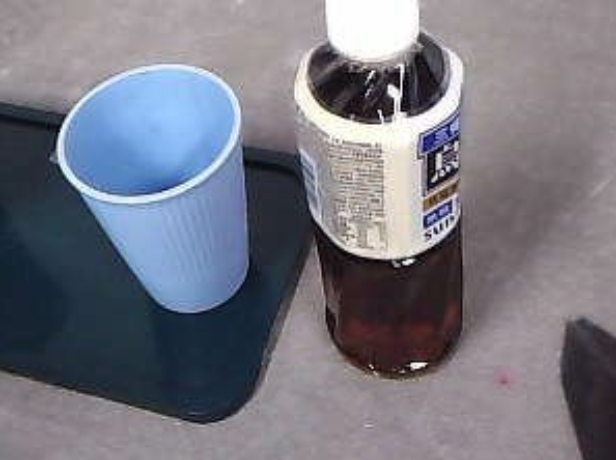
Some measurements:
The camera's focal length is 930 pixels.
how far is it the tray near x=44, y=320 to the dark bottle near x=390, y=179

Roughly 0.226 m

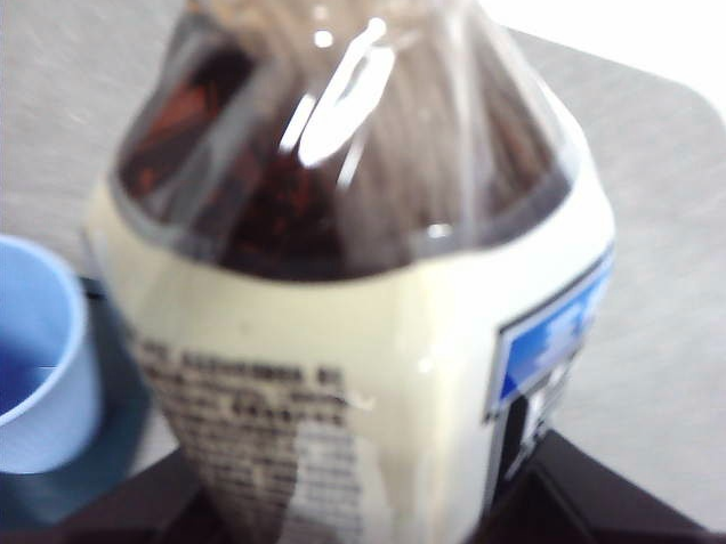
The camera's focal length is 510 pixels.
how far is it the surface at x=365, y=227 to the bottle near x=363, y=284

Roughly 0.057 m

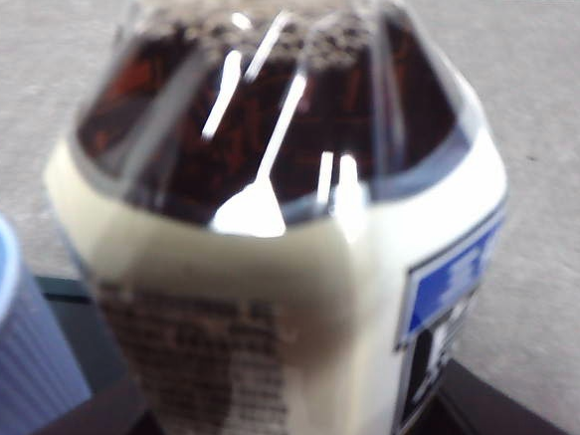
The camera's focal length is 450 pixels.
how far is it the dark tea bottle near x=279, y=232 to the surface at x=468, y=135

Roughly 0.237 m

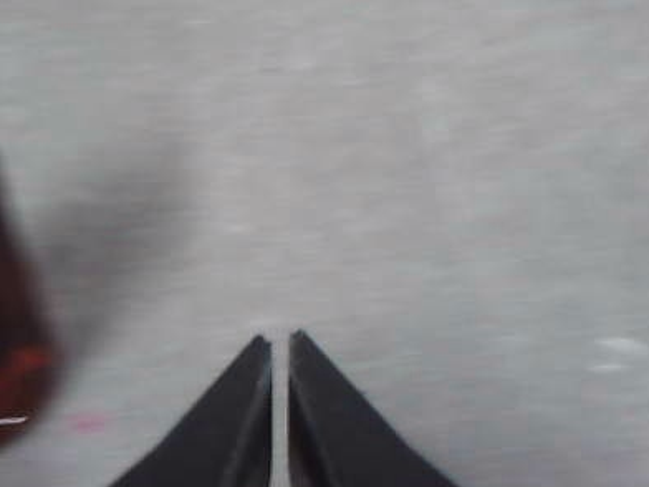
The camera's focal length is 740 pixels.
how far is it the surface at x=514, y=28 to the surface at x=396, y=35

Roughly 0.077 m

